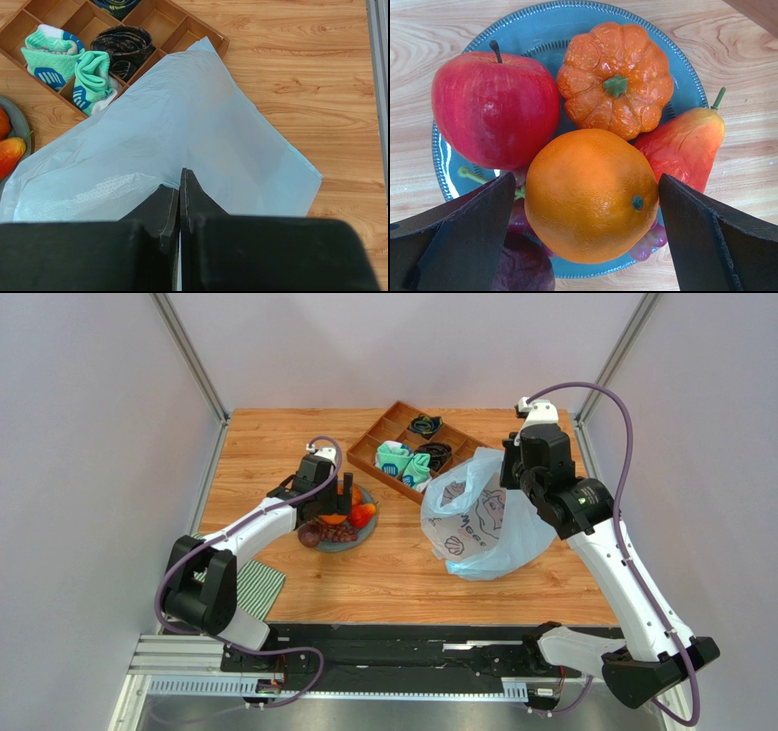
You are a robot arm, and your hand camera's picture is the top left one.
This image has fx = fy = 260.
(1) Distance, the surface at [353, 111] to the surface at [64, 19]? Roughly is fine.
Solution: The distance is about 58 cm.
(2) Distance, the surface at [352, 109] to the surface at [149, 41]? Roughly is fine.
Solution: The distance is about 38 cm.
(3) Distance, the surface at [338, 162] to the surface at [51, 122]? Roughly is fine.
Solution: The distance is about 52 cm.
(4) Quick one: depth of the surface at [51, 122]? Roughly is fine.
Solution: Estimated at 47 cm.
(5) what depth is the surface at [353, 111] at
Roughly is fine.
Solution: 48 cm.
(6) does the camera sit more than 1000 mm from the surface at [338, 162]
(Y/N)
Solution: N
